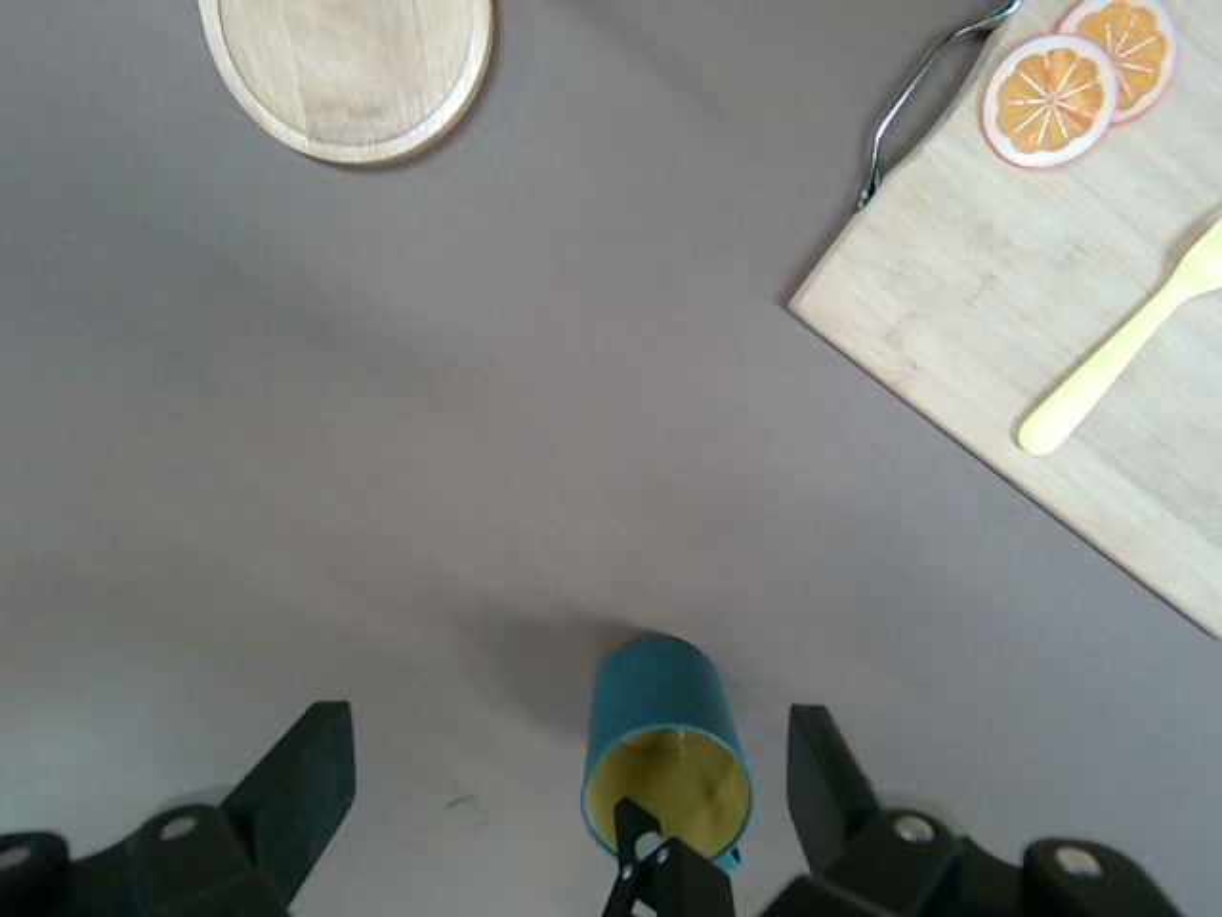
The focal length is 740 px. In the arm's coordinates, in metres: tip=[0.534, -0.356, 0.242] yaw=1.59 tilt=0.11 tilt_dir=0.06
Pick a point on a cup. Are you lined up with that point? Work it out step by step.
Cup: pixel (663, 749)
Spot straight below the gripper: (595, 489)
Offset right in the image ≈ 0.033 m
Offset up in the image ≈ -0.130 m
Image right, in the arm's axes = (cos(yaw), sin(yaw)) = (cos(1.59), sin(1.59)) = (-0.019, 1.000)
Image up, in the arm's axes = (-sin(yaw), cos(yaw)) = (-1.000, -0.019)
Move = offset right × image right + offset up × image up = 0.033 × (-0.019, 1.000) + (-0.130) × (-1.000, -0.019) = (0.129, 0.035) m
Target = tip + move = (0.534, -0.356) + (0.129, 0.035) = (0.663, -0.321) m
Distance to move = √(0.129² + 0.035²) = 0.134 m
Lined up (within 0.02 m)? 0.134 ≥ 0.02, so no
